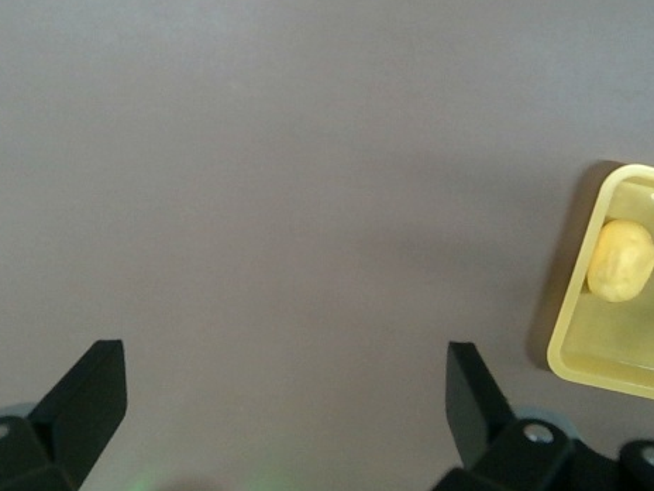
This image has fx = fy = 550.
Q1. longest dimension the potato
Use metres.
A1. Approximately 0.091m

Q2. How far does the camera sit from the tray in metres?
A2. Approximately 0.642m

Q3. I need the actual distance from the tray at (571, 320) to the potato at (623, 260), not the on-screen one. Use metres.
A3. Approximately 0.102m

